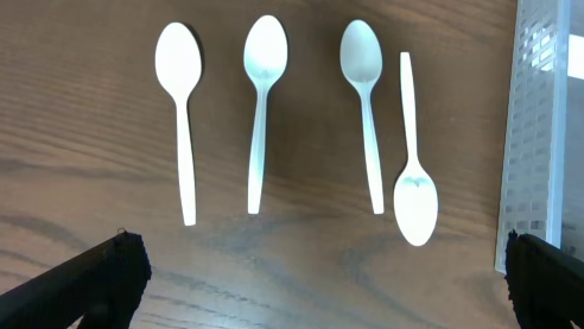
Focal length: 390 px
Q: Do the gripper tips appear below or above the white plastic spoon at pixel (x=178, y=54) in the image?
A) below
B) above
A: A) below
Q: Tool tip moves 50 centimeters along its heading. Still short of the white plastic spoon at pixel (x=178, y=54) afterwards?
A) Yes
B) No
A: B) No
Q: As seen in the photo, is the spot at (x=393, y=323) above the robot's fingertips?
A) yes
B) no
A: B) no
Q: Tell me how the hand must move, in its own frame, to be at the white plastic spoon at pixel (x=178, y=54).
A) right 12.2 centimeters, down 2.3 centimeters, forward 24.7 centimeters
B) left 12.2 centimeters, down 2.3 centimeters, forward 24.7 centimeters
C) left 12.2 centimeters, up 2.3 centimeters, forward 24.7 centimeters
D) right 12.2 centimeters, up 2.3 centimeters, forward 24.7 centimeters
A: B) left 12.2 centimeters, down 2.3 centimeters, forward 24.7 centimeters
